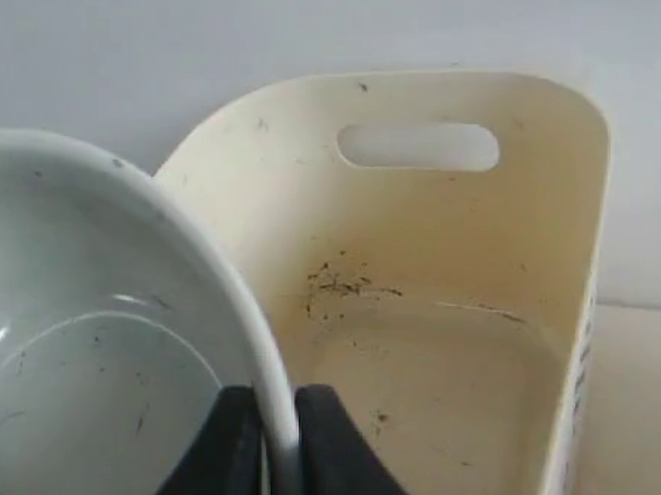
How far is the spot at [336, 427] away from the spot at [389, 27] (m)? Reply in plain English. Roughly 0.242 m.
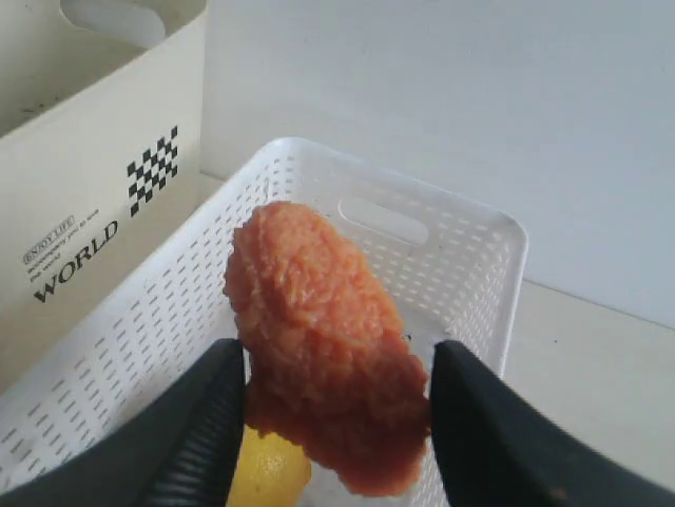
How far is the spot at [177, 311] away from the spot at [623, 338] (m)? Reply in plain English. Roughly 0.275 m.
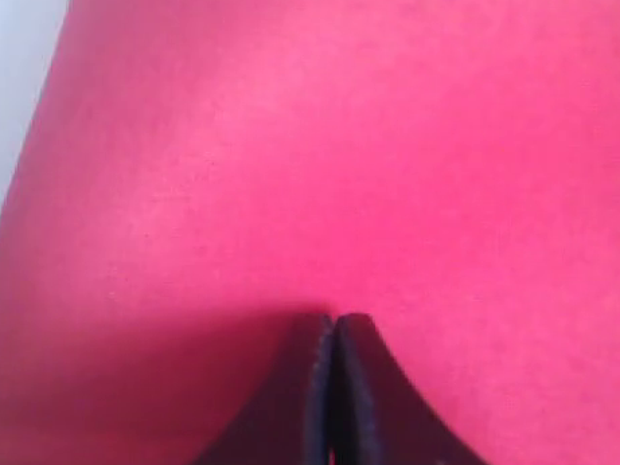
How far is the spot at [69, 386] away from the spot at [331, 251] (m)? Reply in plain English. Roughly 0.052 m.
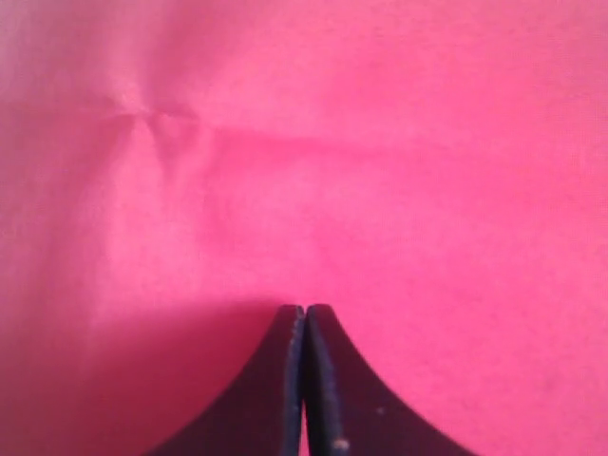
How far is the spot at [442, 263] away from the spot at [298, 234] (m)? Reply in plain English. Roughly 0.042 m.
